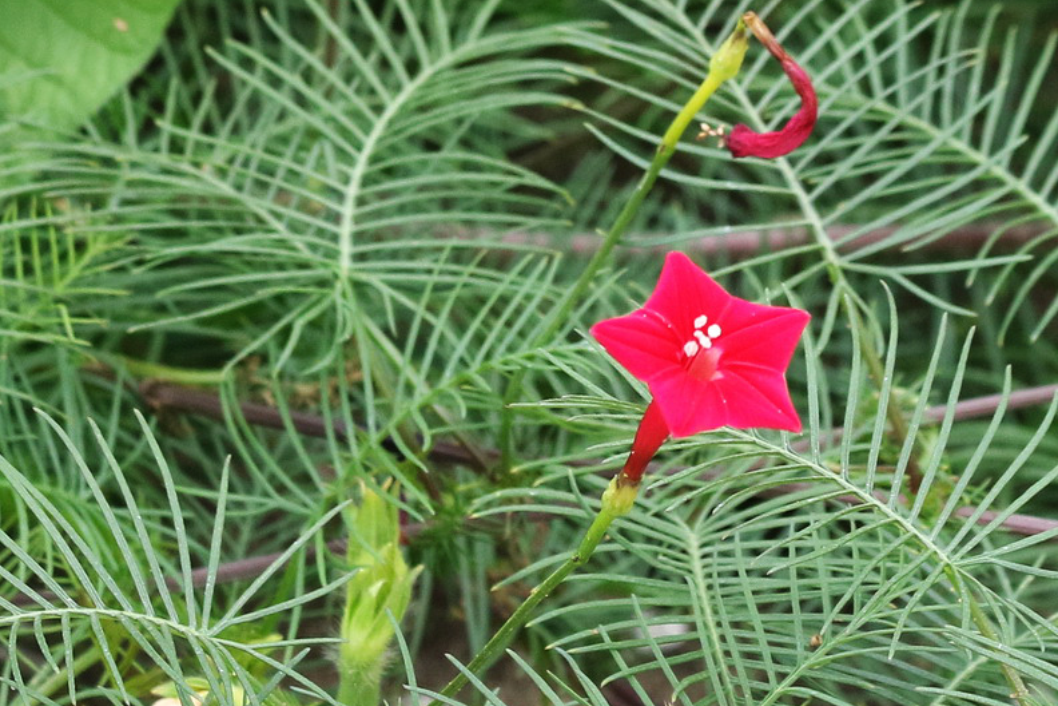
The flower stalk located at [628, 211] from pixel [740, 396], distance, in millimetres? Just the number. 32
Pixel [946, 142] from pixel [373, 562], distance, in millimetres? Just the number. 96
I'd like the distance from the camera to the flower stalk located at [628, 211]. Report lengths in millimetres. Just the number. 210
